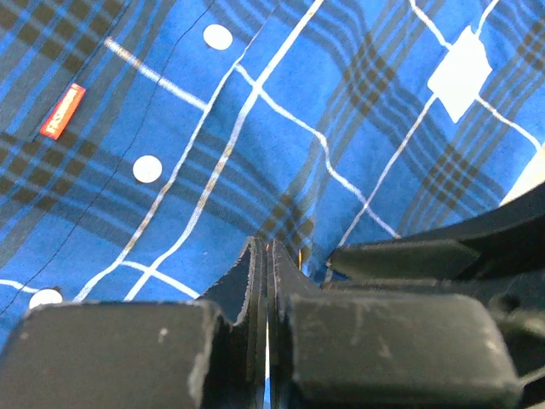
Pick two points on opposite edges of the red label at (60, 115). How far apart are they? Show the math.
Actual size ≈ 2.6 cm
Opposite edges: (47, 136), (81, 86)
Size in pixels = √((81 − 47)² + (136 − 86)²) = 60 px
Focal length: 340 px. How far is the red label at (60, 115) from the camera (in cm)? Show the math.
Distance = focal length × actual size / size in pixels = 340 × 2.6 / 60 = 14.7 cm
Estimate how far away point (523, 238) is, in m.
0.15
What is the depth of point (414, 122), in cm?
22.3
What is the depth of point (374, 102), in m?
0.21
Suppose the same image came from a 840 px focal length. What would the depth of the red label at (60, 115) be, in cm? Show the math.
Distance = focal length × actual size / size in pixels = 840 × 2.6 / 60 = 36.4 cm
